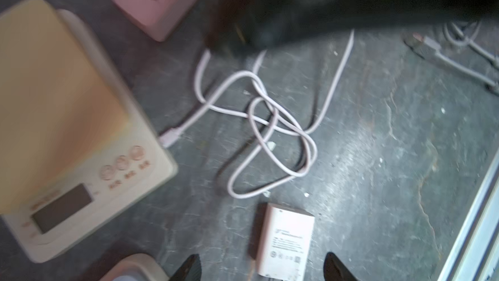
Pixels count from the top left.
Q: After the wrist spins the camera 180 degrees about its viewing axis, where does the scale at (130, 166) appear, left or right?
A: right
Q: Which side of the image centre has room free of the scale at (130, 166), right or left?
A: right
